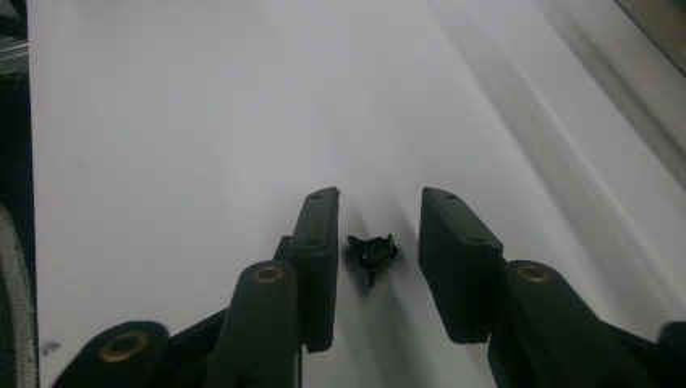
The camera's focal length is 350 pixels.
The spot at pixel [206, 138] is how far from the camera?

13.0 cm.

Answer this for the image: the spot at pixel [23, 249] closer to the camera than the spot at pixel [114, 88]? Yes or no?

Yes.

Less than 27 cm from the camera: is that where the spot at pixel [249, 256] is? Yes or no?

Yes.

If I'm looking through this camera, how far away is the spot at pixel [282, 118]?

13.3 cm.

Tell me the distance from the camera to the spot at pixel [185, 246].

11.5 cm.

